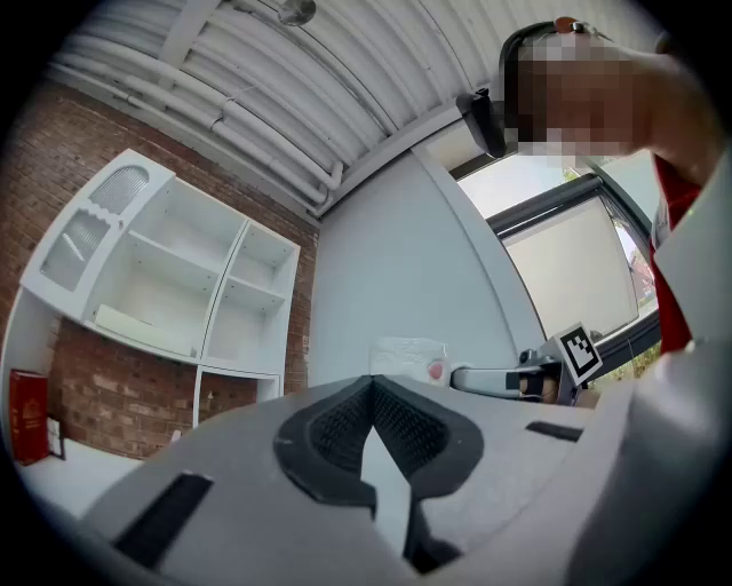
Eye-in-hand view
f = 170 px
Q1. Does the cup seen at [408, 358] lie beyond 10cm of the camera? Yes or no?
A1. Yes

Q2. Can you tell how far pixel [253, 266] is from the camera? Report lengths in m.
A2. About 0.894m.

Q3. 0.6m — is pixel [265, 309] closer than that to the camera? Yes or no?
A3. No

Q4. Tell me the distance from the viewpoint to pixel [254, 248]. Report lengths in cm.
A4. 83.7cm from the camera.

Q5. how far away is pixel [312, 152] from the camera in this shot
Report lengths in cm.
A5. Approximately 123.1cm.

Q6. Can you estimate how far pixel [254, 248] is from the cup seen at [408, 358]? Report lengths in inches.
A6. Approximately 39.0in.

